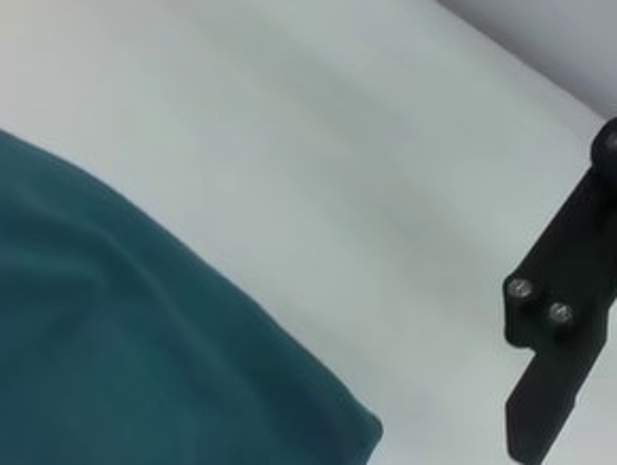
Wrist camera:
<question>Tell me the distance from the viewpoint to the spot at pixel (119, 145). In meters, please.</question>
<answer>From the viewpoint of this photo, the spot at pixel (119, 145) is 0.484 meters away.</answer>
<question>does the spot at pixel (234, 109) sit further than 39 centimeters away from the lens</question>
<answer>yes</answer>
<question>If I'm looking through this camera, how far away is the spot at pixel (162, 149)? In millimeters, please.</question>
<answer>The distance from the camera to the spot at pixel (162, 149) is 497 millimeters.</answer>
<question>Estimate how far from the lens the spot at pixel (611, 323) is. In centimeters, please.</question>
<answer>The distance between the lens and the spot at pixel (611, 323) is 57.6 centimeters.</answer>
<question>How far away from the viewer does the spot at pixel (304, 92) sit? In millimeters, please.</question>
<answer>The spot at pixel (304, 92) is at a depth of 594 millimeters.</answer>
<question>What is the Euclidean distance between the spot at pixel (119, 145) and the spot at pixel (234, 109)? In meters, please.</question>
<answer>The distance from the spot at pixel (119, 145) to the spot at pixel (234, 109) is 0.078 meters.</answer>
